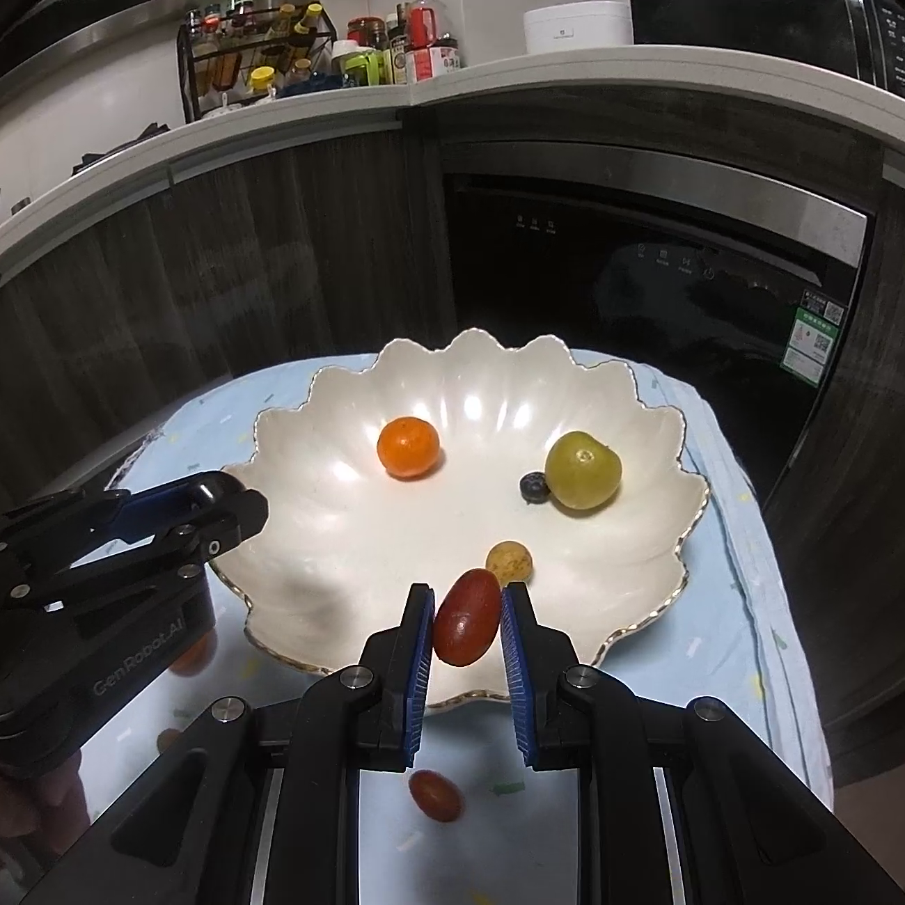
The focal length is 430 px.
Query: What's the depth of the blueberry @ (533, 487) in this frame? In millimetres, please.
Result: Maybe 276 millimetres.
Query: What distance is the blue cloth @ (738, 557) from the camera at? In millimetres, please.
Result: About 230 millimetres.
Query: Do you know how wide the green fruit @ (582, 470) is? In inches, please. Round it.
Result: 2 inches
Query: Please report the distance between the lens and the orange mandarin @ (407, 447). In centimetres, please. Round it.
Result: Roughly 29 centimetres from the viewpoint.
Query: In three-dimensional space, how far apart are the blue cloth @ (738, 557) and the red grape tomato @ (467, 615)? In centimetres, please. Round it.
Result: 21 centimetres
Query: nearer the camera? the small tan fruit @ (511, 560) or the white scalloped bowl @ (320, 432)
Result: The small tan fruit, it seems.
